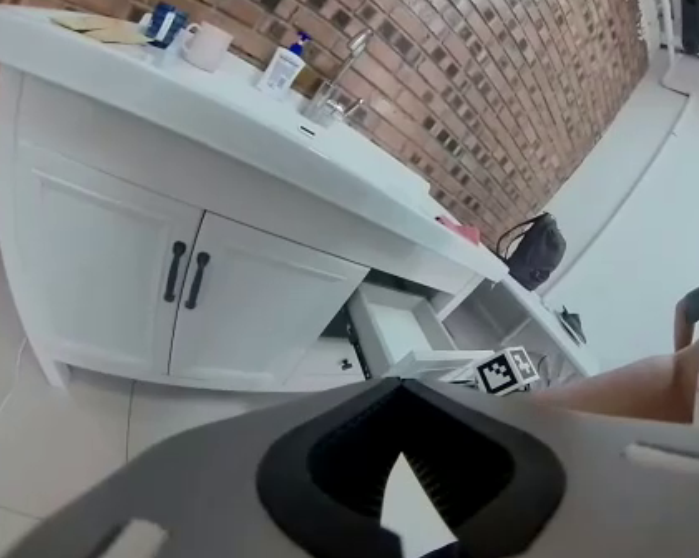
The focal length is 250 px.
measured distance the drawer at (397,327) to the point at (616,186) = 156.5 cm
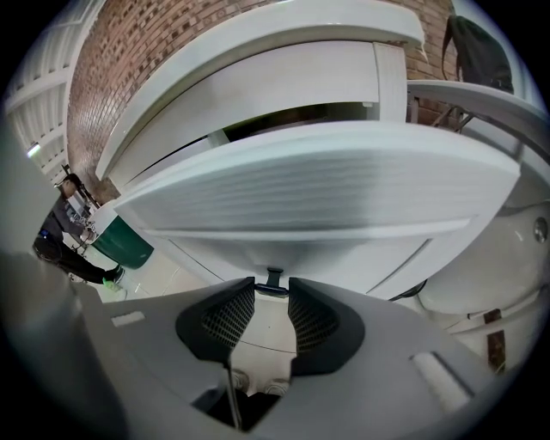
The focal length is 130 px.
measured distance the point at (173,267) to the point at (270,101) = 123.5 cm
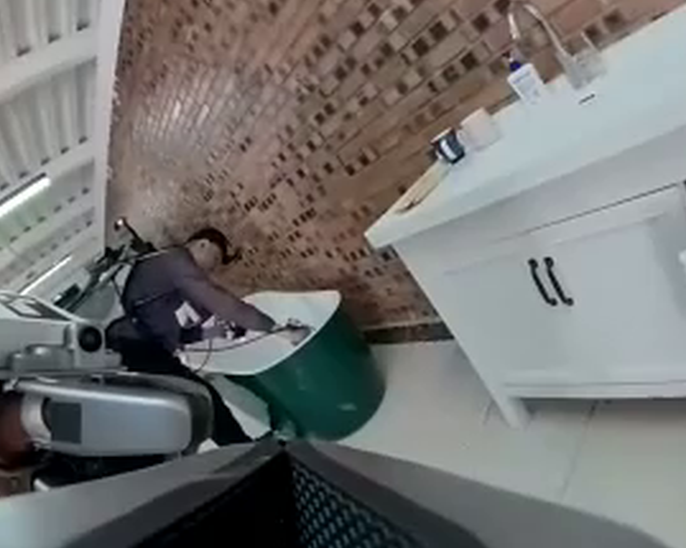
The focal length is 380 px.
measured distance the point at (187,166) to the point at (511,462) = 268.8 cm
